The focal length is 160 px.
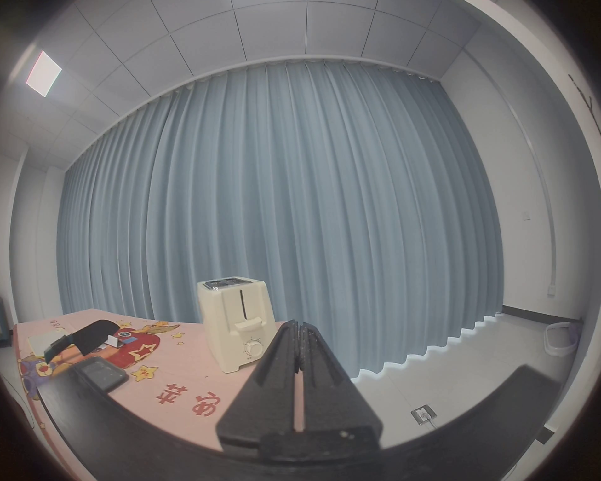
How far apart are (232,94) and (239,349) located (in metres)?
1.83

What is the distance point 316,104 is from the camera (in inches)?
41.58

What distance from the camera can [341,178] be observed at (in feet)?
3.36

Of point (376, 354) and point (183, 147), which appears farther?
point (183, 147)

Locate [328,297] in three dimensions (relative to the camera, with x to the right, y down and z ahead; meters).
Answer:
(0.181, 0.367, 1.009)

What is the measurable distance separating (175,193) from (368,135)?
1.51m

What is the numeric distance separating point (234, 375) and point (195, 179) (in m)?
1.21

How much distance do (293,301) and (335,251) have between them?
404 millimetres

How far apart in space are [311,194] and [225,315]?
35.06 inches

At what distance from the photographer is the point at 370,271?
0.98 m

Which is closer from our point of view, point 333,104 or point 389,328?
point 389,328

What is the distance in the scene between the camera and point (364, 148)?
104.0 centimetres

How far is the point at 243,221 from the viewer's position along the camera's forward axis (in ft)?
3.19

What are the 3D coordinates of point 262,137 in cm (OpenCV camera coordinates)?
(-27.4, -75.3, 105.7)

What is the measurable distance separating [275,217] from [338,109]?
3.285 ft

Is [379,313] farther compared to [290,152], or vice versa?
[290,152]

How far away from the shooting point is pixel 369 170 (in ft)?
3.38

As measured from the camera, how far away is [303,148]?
1033mm

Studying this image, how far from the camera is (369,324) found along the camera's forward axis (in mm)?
968

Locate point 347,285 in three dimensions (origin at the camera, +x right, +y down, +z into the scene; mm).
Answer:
(289, 276, 966)

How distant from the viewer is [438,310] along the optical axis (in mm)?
952
